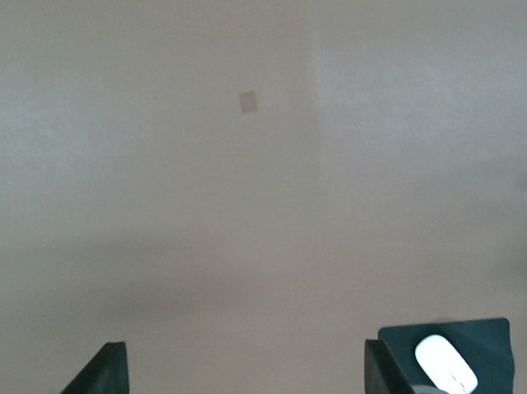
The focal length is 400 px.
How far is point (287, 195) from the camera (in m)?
0.597
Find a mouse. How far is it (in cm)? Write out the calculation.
Location: (441, 362)
Opposite edges: (431, 379), (460, 355)
Size in the image = sqrt((460 - 431)^2 + (379 - 355)^2) = 38 px
True size: about 5.6 cm
Distance from the camera = focal length * true size / size in the image = 400 * 5.6 / 38 = 58.9 cm
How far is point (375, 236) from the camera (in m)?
0.603
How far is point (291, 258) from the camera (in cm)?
60.5
